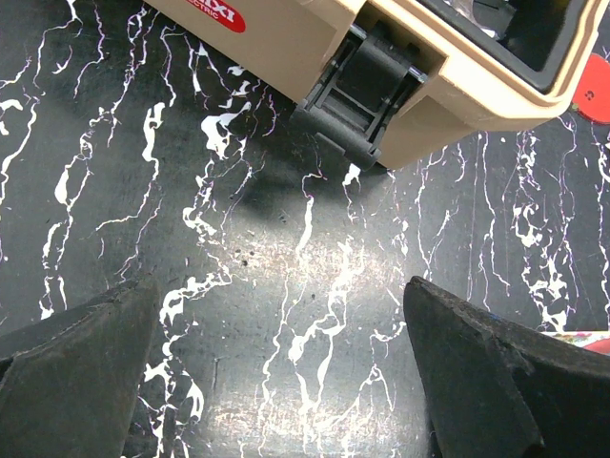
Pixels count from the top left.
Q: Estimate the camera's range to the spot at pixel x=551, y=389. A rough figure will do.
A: Roughly 3 in
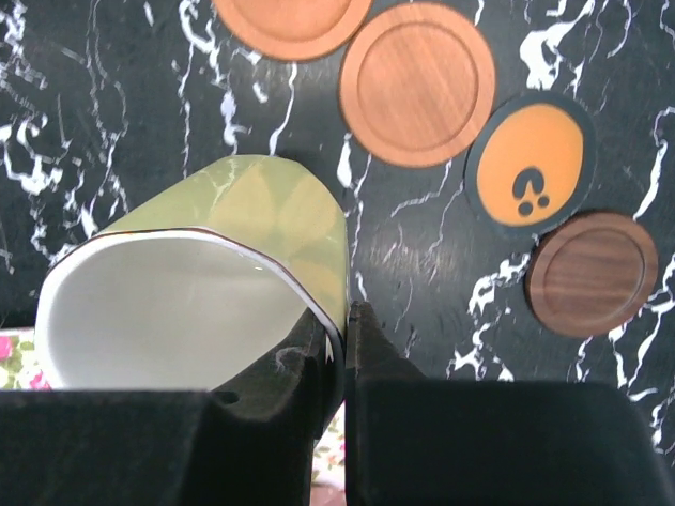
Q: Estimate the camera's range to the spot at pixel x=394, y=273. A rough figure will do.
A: Roughly 12 in
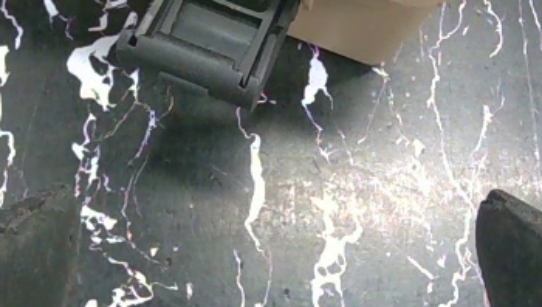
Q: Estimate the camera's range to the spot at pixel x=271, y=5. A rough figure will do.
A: Roughly 10 in
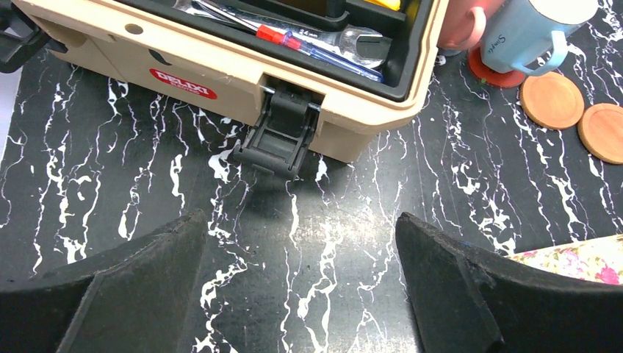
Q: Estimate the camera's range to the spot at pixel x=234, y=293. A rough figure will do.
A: Roughly 14 in
